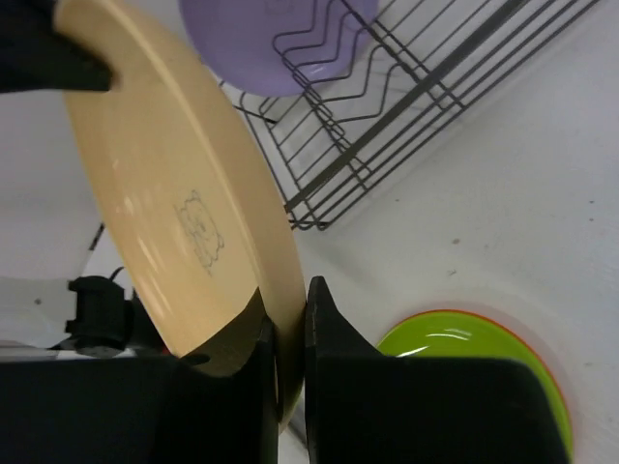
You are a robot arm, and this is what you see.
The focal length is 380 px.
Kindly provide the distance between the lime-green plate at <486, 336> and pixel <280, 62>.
That's roughly 34.1 centimetres.
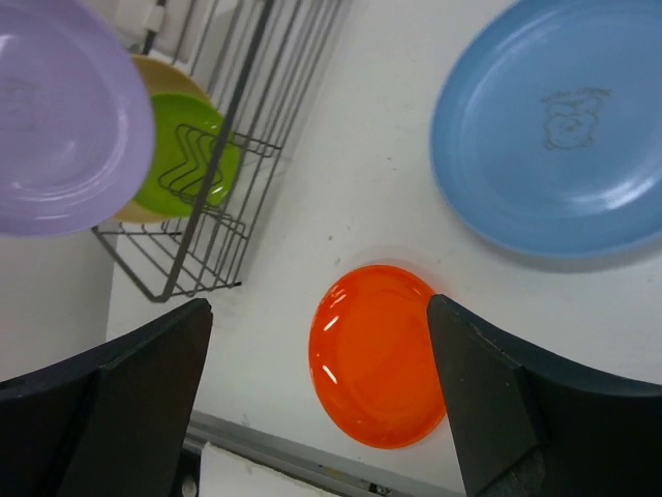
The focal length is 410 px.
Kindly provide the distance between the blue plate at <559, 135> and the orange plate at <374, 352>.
That's roughly 22.2 centimetres.
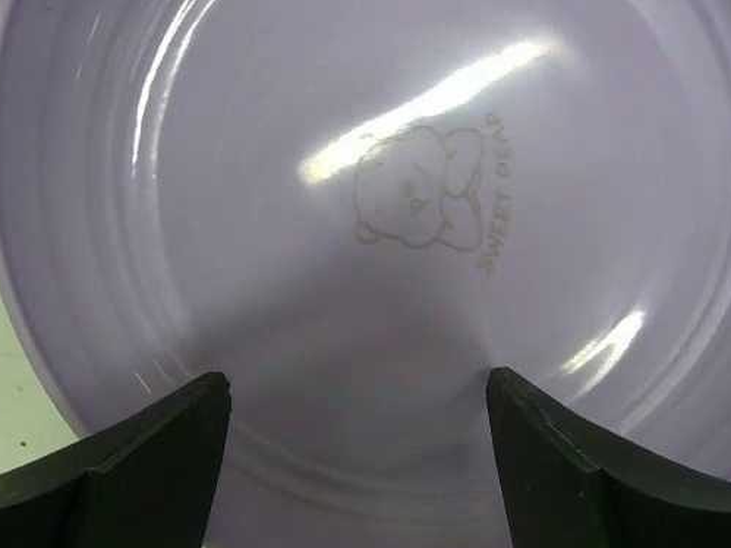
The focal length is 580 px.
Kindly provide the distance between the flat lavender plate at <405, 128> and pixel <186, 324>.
That's roughly 7.8 centimetres.
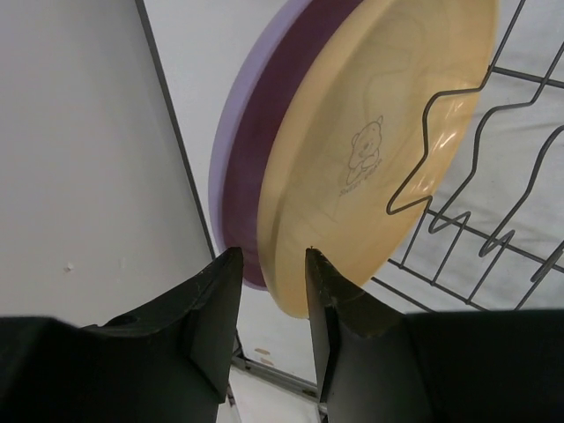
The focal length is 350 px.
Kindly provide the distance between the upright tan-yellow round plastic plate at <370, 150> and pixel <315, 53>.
That's roughly 8.1 centimetres.
